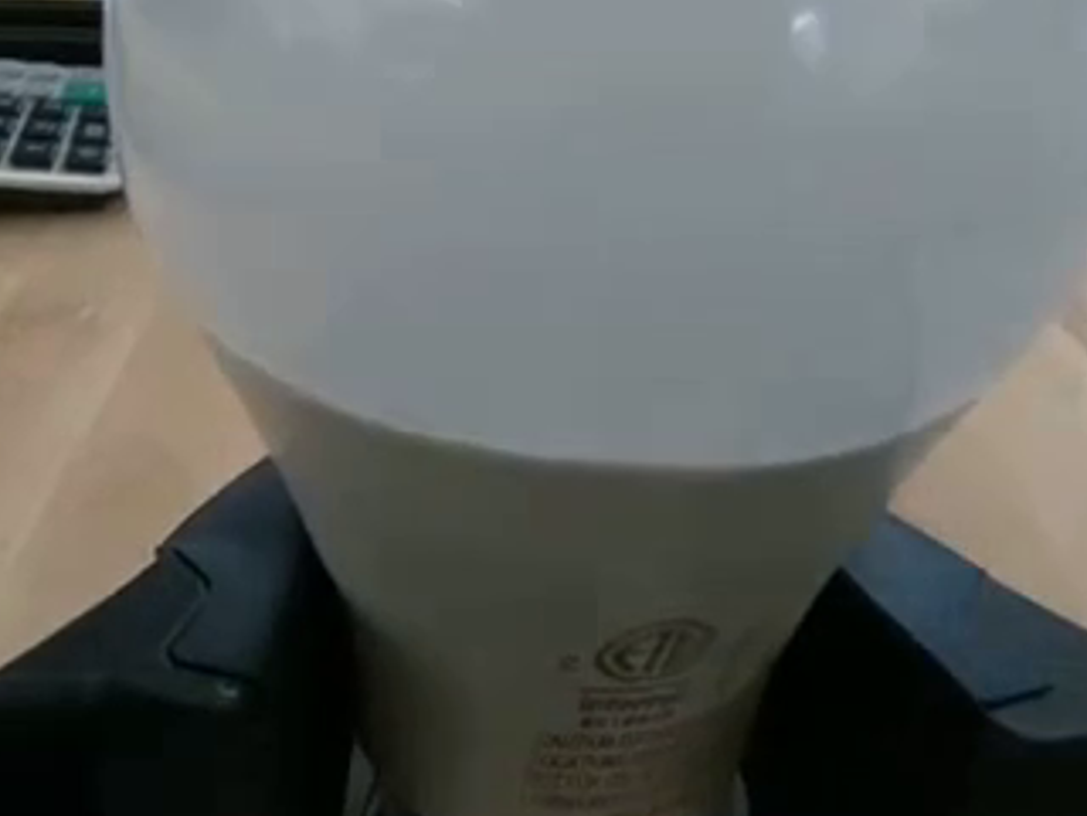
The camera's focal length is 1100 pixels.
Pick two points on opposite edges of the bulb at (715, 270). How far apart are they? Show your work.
Physical span ~ 4.9 cm
Endpoints: (168, 270), (1078, 270)
Span in the image = 1078 - 168 = 910 px
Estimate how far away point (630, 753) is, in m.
0.073
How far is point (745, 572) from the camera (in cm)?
6.1
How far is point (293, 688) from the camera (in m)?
0.065
